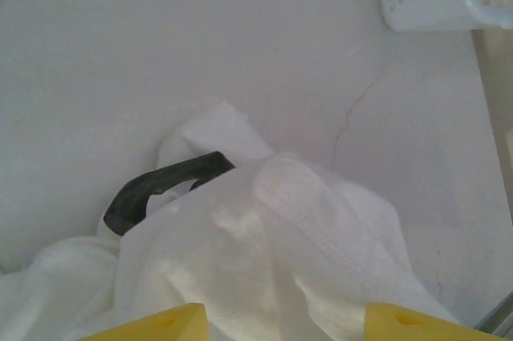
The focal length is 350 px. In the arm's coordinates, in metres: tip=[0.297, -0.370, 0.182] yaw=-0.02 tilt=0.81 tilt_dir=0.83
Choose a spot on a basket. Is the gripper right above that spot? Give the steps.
Basket: pixel (417, 4)
Going straight down, the gripper lands at: (146, 271)
Offset right in the image ~ 0.220 m
Offset up in the image ~ 0.235 m
Image right, in the arm's axes = (cos(yaw), sin(yaw)) = (cos(-0.02), sin(-0.02)) = (1.000, -0.020)
Image up, in the arm's axes = (-sin(yaw), cos(yaw)) = (0.020, 1.000)
Move = offset right * image right + offset up * image up = 0.220 * (1.000, -0.020) + 0.235 * (0.020, 1.000) = (0.225, 0.231) m
Target = tip + move = (0.297, -0.370) + (0.225, 0.231) = (0.522, -0.139) m
Length of the move = sqrt(0.225**2 + 0.231**2) = 0.322 m
Lined up (within 0.02 m)? 0.322 >= 0.02, so no
